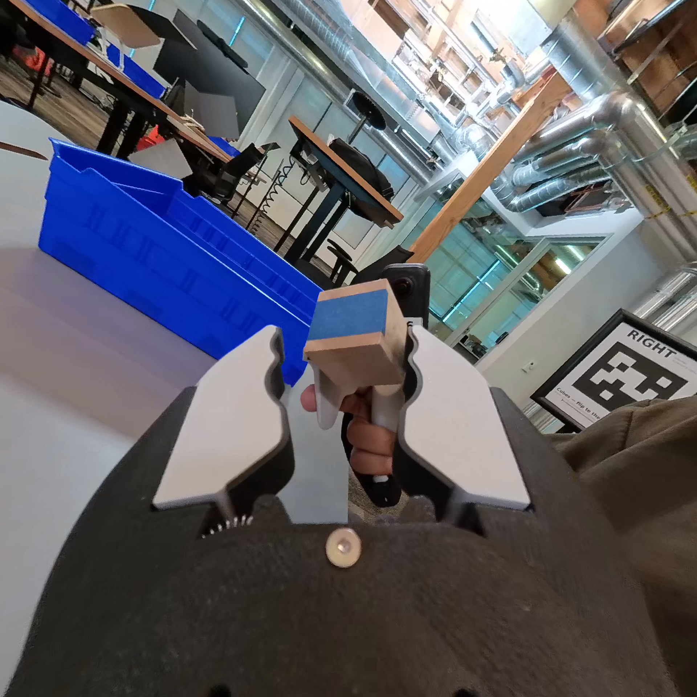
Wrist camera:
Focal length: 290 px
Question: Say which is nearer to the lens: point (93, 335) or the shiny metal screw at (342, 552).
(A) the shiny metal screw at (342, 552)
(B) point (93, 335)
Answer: A

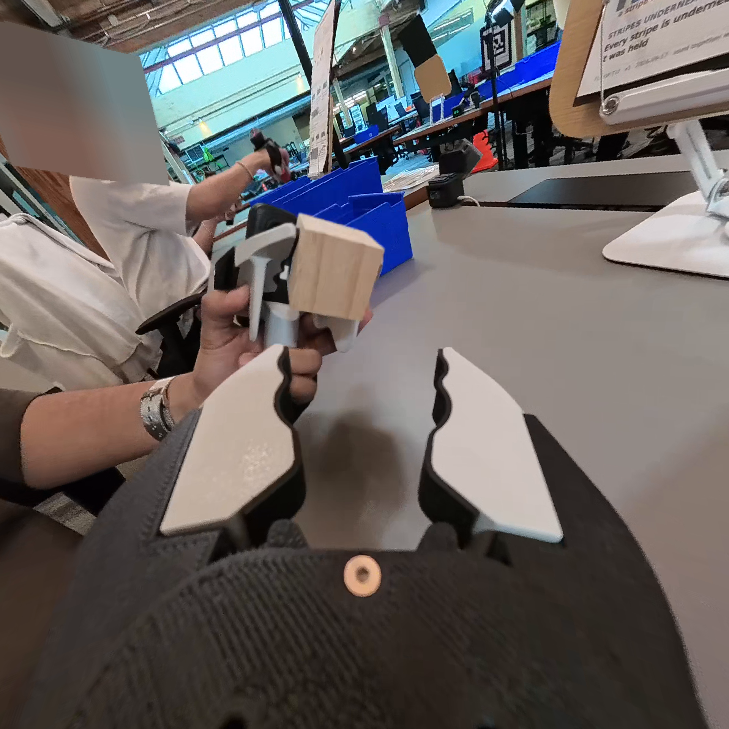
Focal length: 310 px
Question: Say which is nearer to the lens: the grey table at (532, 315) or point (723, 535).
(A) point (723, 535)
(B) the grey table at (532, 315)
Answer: A

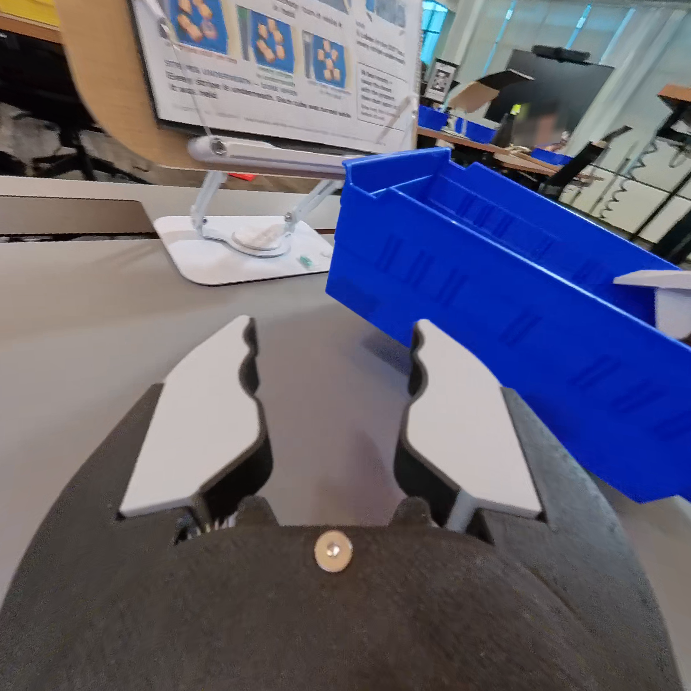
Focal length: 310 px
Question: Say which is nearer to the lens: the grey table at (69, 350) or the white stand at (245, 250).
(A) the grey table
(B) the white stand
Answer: A

